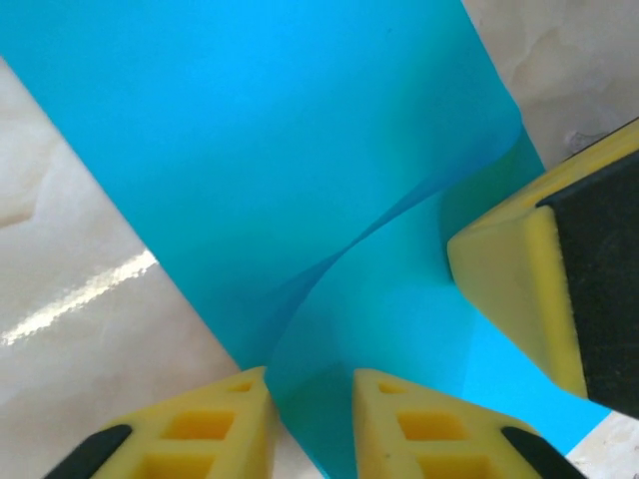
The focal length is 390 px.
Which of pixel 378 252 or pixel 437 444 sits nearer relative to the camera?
pixel 437 444

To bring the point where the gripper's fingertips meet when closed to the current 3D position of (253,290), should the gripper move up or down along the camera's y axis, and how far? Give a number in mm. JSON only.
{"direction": "up", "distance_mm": 23}

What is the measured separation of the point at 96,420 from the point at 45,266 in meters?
0.037

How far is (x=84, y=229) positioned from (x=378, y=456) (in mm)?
73

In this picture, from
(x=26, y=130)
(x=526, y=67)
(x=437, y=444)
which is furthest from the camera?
(x=526, y=67)

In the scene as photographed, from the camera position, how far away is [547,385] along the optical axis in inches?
4.46

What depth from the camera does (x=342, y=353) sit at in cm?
9.7

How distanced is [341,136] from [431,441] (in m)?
0.066

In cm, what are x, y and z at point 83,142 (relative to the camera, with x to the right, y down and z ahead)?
(-4.8, -2.1, 8.2)

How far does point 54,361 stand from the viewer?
8.5cm

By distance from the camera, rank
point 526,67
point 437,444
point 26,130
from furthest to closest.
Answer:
point 526,67, point 26,130, point 437,444

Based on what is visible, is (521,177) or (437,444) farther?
(521,177)

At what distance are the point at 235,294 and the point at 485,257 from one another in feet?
0.182

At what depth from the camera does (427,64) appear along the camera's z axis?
0.096 meters

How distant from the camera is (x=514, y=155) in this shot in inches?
4.07

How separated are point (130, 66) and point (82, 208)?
0.032 m

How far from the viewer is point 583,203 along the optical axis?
5.3 centimetres

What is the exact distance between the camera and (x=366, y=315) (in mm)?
98

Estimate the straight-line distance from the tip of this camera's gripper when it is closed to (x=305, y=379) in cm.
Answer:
0.3

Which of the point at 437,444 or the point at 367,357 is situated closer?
the point at 437,444

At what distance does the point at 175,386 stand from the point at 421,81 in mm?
94

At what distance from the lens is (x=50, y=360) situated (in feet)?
0.279

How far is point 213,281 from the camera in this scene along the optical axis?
90mm

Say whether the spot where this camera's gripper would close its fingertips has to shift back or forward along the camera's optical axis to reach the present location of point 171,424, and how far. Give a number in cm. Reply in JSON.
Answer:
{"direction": "back", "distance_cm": 2.7}

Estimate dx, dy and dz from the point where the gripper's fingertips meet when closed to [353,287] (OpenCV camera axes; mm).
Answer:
(9, -23, 3)

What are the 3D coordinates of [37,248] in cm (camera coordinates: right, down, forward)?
(-5.8, 0.1, 8.2)

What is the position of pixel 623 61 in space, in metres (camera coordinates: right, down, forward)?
(0.086, -0.050, 0.108)
